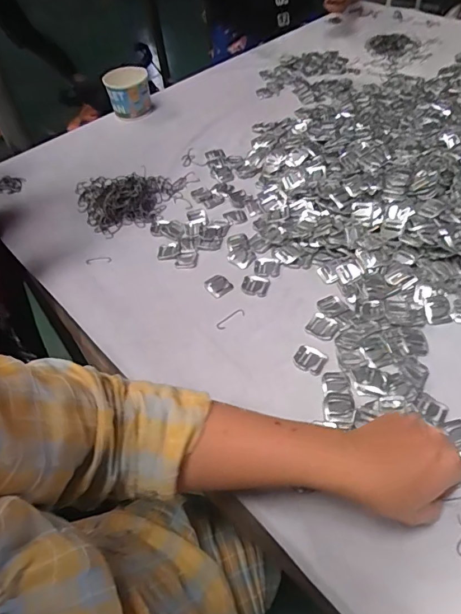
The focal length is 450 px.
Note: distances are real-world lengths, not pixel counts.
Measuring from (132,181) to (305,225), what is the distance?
29.0cm

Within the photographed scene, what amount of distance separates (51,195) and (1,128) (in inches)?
71.06

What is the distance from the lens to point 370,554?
15.05 inches

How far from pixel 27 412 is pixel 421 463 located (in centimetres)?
27.8

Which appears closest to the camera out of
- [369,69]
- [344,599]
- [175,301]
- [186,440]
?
[186,440]

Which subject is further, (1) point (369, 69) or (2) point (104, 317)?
(1) point (369, 69)

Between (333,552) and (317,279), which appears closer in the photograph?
(333,552)

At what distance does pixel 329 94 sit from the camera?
923mm

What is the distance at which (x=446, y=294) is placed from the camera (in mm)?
558

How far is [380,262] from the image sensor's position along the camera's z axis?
0.589m

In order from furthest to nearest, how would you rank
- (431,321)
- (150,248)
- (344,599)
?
(150,248) > (431,321) > (344,599)

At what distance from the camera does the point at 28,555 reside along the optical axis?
0.219m

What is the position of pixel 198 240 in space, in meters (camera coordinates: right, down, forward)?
(-0.048, -0.099, 0.674)

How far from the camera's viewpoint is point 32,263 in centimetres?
66.7

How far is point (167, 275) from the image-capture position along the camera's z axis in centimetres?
63.5

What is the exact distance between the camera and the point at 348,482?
1.106 feet

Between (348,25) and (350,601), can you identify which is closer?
(350,601)

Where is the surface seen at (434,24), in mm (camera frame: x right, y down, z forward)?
(512, -708, 1120)

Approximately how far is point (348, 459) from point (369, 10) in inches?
51.49

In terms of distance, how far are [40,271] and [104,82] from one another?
0.464 metres

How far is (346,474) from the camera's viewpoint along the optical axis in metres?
0.338

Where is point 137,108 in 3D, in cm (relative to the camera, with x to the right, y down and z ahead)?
(-19.2, -40.9, 92.4)

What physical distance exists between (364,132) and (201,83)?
1.470ft
